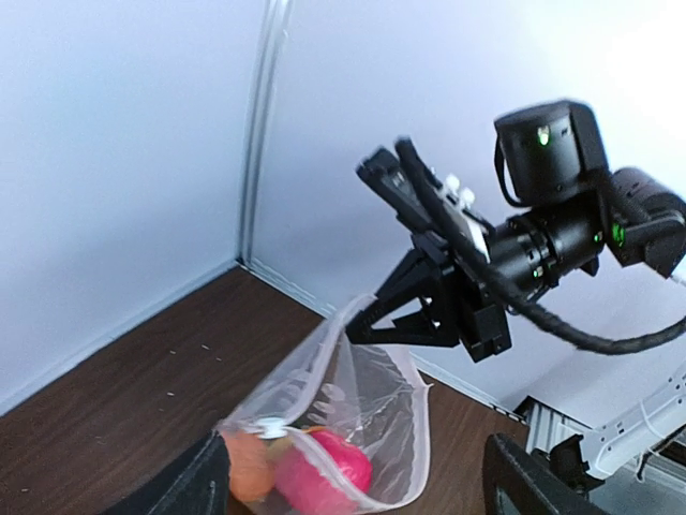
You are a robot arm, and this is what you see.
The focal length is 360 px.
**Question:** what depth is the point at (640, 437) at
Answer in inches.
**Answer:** 11.9 in

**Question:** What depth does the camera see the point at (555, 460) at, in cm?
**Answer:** 40.1 cm

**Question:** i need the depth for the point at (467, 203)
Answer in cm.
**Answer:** 20.8 cm

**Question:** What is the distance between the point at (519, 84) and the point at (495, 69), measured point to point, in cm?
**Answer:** 4.1 cm

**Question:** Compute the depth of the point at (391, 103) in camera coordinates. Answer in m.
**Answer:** 0.547 m

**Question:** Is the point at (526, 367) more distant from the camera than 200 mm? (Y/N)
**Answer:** Y

